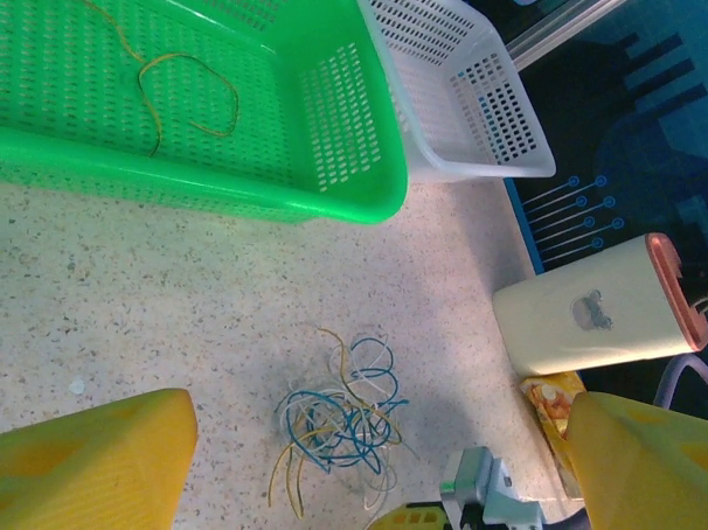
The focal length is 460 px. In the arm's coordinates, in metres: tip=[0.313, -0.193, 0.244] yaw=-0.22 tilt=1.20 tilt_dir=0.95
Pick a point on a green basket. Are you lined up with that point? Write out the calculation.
Green basket: pixel (312, 150)
Going straight down, the gripper lands at: (65, 478)
Offset right in the image ≈ 0.111 m
Offset up in the image ≈ 0.289 m
Image right, in the arm's axes = (cos(yaw), sin(yaw)) = (cos(-0.22), sin(-0.22)) = (0.976, -0.218)
Image up, in the arm's axes = (-sin(yaw), cos(yaw)) = (0.218, 0.976)
Move = offset right · image right + offset up · image up = 0.111 · (0.976, -0.218) + 0.289 · (0.218, 0.976) = (0.171, 0.258) m
Goal = tip + move = (0.313, -0.193) + (0.171, 0.258) = (0.484, 0.065) m
Distance to move = √(0.171² + 0.258²) = 0.310 m
Lined up (within 0.02 m)? 0.310 ≥ 0.02, so no
